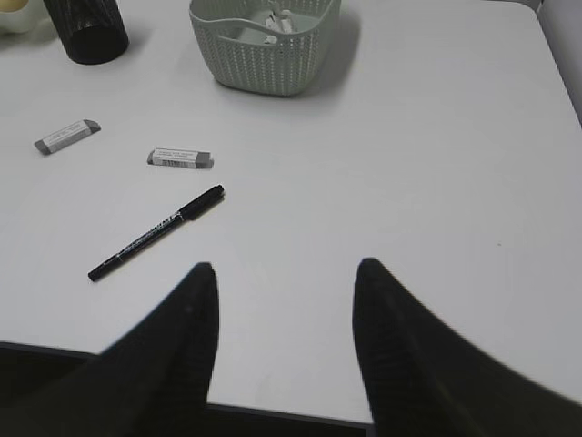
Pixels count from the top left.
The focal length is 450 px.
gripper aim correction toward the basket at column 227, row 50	2.2 inches to the left / 0.9 inches up
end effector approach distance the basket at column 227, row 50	15.5 inches
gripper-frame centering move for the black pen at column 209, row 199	2.7 inches to the left / 3.8 inches down
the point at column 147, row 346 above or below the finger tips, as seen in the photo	below
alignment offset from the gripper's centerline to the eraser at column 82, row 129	8.2 inches to the left / 2.1 inches down
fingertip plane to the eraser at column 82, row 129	14.3 inches
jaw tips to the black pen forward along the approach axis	11.0 inches
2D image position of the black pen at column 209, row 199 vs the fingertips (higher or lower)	higher
